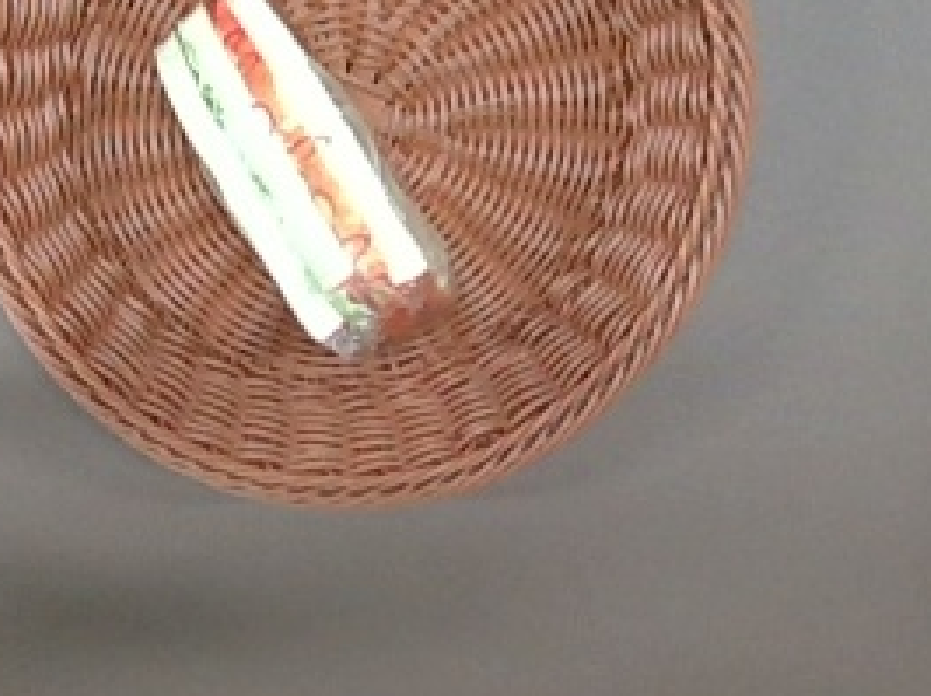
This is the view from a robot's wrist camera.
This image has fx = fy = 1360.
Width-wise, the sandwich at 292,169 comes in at 5.5 centimeters.
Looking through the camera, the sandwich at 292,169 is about 46.2 centimeters away.
